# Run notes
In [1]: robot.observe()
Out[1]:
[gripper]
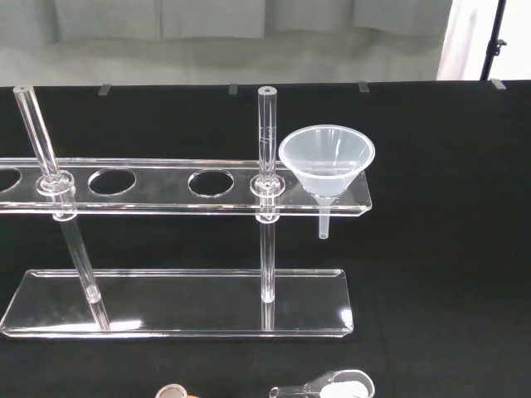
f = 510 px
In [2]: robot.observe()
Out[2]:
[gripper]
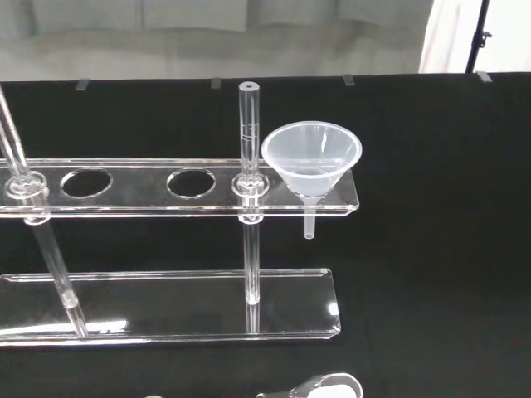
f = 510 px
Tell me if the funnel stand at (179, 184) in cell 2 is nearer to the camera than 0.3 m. no
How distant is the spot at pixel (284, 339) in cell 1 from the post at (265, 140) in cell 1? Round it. ~0.24 m
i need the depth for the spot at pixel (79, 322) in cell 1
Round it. ~0.60 m
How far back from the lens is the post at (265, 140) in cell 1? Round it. ~0.46 m
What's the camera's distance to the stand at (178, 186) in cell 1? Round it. ~0.50 m
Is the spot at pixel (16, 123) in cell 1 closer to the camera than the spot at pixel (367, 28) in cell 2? yes
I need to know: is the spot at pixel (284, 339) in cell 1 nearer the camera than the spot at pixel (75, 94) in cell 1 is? yes
